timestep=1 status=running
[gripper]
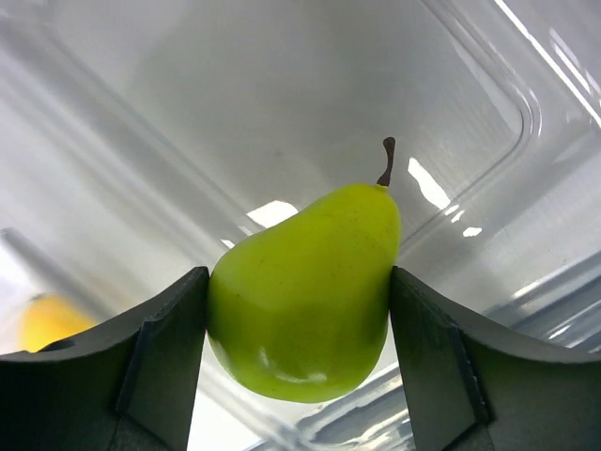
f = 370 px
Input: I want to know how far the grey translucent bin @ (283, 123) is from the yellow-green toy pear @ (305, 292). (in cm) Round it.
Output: about 16 cm
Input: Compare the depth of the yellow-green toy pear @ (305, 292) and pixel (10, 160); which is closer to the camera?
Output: the yellow-green toy pear @ (305, 292)
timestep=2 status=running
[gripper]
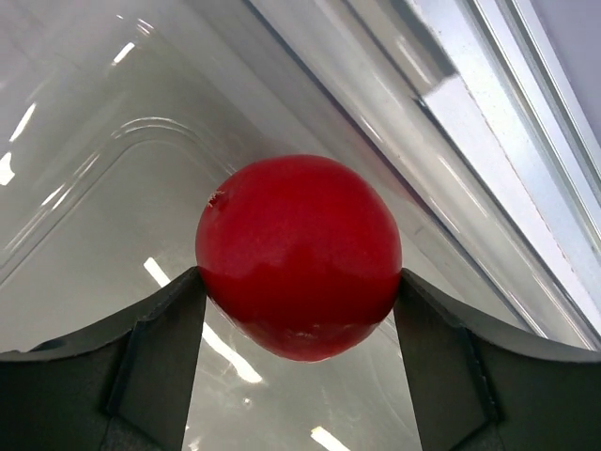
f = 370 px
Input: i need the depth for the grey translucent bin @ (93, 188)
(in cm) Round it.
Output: about 17 cm
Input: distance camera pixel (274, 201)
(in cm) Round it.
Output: about 12 cm
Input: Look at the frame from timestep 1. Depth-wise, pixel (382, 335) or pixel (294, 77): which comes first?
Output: pixel (382, 335)
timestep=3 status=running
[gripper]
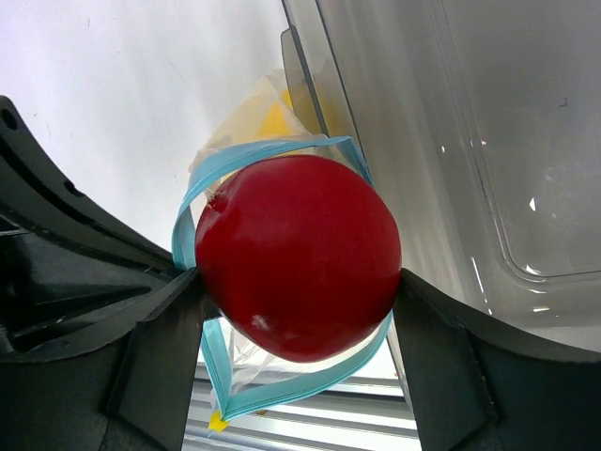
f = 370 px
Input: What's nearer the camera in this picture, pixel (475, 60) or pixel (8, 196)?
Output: pixel (8, 196)
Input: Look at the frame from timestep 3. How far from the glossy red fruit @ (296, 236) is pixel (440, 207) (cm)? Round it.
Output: about 18 cm
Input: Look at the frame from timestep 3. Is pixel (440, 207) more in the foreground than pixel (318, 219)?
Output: nope
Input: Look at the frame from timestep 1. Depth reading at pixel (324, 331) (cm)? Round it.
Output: about 12 cm
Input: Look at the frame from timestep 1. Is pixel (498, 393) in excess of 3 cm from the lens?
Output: yep
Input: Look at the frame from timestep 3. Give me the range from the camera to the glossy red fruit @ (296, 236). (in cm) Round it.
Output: about 11 cm
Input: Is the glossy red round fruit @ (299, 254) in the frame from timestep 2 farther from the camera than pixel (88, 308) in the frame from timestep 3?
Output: nope
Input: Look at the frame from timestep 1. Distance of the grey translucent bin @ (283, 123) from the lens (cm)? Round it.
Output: about 25 cm
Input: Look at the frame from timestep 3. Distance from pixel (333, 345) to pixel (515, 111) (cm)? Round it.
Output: about 20 cm
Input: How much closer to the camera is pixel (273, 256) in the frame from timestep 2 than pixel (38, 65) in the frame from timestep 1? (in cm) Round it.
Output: 15 cm
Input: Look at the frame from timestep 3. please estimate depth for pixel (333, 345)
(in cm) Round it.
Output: about 12 cm
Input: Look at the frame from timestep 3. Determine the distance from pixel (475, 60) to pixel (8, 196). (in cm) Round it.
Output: about 25 cm
